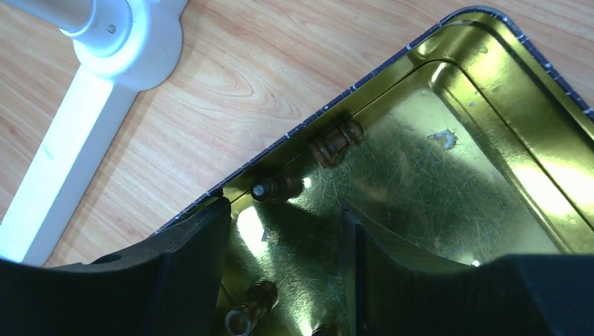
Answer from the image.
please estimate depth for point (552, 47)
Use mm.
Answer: ~137 millimeters
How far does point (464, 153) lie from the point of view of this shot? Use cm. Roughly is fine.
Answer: ~14 centimeters
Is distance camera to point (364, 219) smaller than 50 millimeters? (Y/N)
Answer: N
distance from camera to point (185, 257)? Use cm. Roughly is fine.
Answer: ~9 centimeters
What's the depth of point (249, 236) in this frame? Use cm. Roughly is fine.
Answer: ~17 centimeters
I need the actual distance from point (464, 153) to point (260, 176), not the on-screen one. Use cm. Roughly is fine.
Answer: ~10 centimeters
